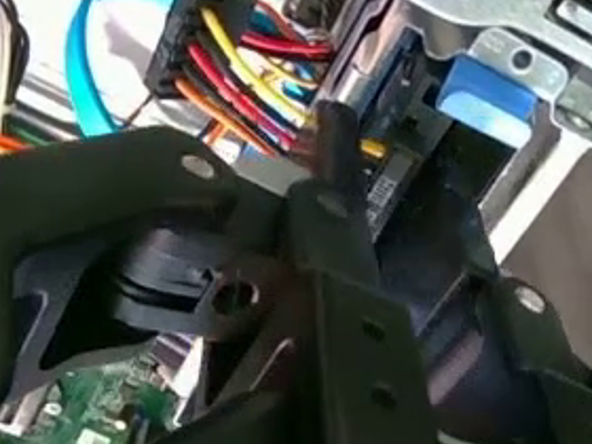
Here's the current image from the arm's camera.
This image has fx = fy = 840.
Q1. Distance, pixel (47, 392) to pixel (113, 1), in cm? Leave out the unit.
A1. 16.9

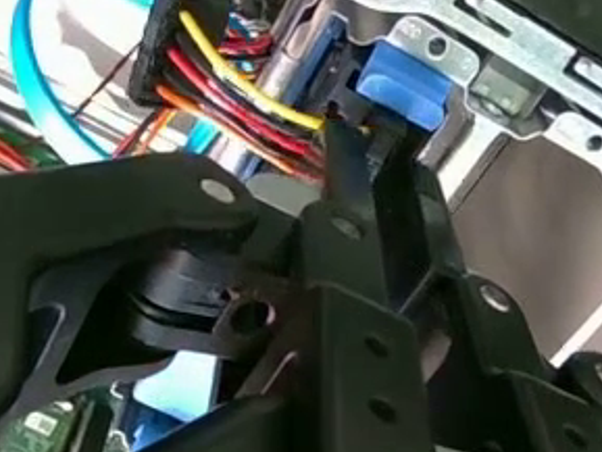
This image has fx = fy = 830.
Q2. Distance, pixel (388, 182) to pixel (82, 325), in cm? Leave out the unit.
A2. 7.3

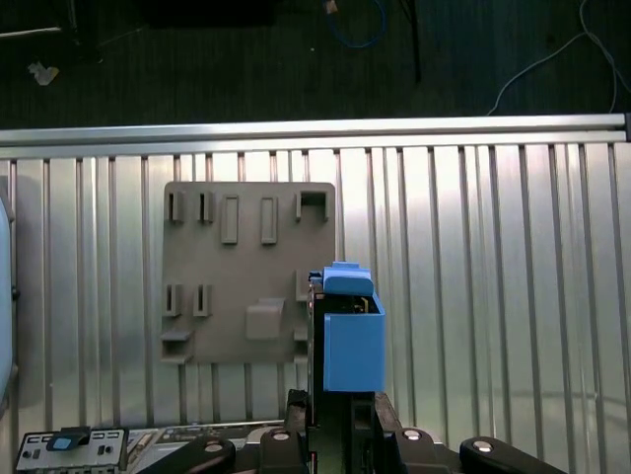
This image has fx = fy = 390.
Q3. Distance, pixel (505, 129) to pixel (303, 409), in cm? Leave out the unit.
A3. 48.6

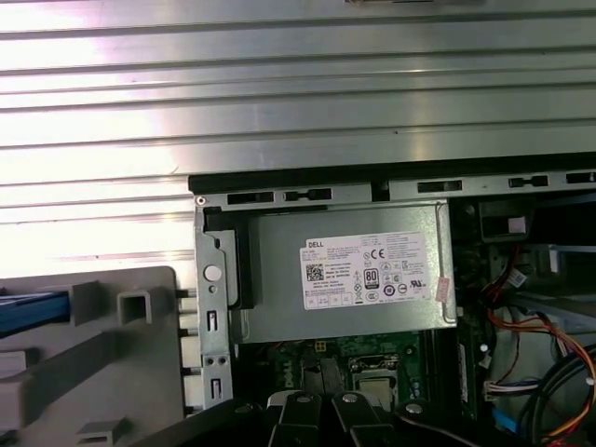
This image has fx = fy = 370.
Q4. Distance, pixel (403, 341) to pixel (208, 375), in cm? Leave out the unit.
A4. 22.2

